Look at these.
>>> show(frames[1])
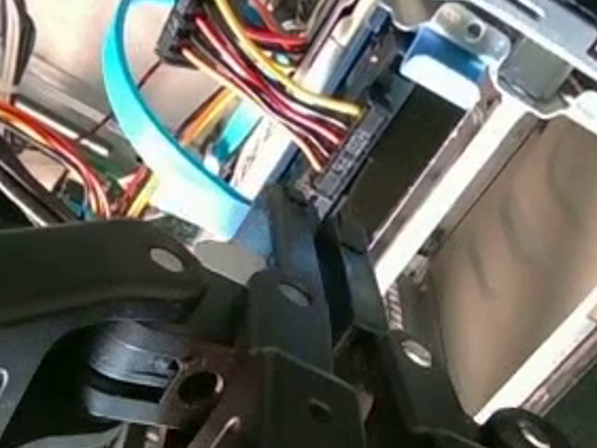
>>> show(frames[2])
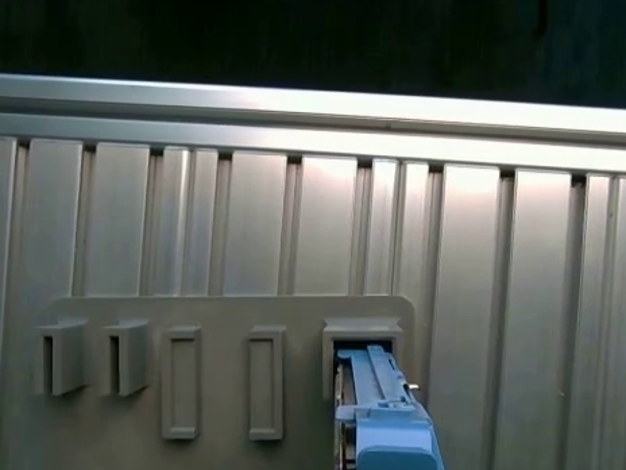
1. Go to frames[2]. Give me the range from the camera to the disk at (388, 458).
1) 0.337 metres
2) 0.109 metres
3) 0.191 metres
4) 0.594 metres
2)
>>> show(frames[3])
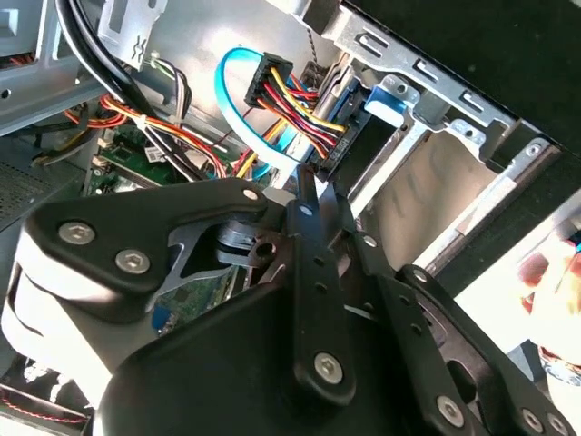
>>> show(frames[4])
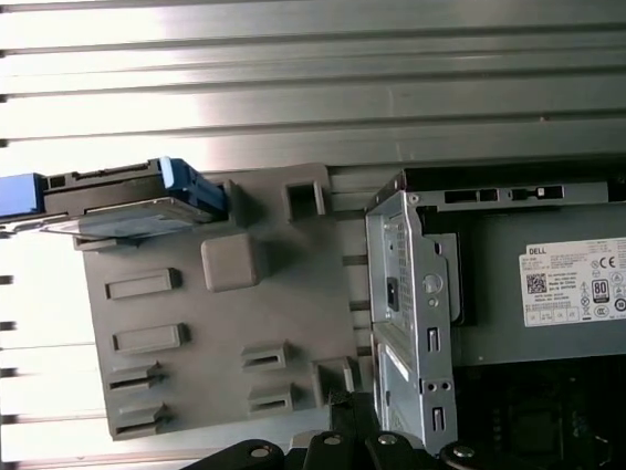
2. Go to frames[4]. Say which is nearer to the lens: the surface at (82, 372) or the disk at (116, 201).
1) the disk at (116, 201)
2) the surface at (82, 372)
1)
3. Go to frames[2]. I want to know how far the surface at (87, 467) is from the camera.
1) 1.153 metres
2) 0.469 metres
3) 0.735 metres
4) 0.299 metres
4)
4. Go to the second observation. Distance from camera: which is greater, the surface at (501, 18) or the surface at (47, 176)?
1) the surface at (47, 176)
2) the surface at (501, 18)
2)
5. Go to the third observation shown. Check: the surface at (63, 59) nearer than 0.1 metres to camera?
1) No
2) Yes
1)
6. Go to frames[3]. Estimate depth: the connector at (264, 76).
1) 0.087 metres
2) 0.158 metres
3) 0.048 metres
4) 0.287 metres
2)
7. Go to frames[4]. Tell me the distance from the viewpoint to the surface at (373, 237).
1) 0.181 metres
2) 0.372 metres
2)
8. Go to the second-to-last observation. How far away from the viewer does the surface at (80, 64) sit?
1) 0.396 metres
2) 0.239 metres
2)
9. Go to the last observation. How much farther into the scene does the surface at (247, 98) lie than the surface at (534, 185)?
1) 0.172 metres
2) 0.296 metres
1)
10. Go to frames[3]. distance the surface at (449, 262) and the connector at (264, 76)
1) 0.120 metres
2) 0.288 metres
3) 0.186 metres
1)
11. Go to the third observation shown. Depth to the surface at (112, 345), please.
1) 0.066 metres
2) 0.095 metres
1)
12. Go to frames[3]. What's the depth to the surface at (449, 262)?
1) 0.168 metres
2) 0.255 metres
1)
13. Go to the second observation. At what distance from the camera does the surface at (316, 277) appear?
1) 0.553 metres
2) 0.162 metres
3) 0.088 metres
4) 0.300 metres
4)
